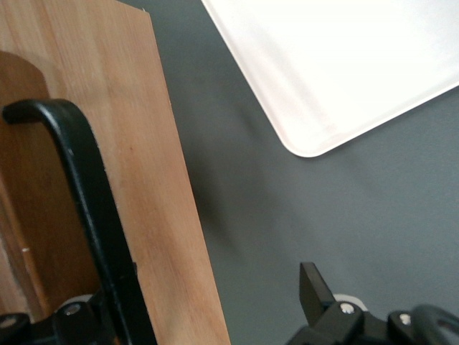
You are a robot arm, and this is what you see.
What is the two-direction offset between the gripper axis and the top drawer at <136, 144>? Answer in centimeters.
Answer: left by 5.1, up by 6.8
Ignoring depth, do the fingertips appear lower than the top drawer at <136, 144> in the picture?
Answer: Yes.
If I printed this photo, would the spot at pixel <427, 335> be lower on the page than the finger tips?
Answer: Yes.
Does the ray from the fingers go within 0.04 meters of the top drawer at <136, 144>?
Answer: No.
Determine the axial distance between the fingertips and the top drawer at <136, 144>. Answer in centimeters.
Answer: 2.7
